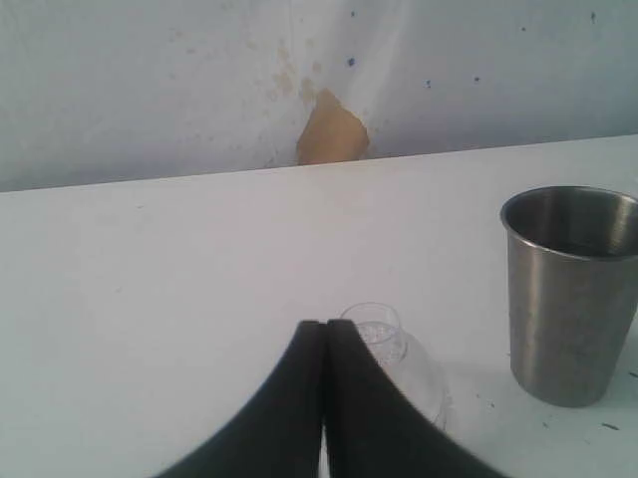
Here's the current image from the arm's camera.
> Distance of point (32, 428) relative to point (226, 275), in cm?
Roughly 20.5 centimetres
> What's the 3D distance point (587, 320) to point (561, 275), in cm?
Roughly 3.5 centimetres
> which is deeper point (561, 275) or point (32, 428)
Point (32, 428)
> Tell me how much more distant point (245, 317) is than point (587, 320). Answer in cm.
Roughly 15.4 centimetres
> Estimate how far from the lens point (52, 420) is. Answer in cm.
Roughly 35.5 centimetres
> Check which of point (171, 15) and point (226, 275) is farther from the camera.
Point (171, 15)
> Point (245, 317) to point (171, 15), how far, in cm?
Roughly 43.2 centimetres
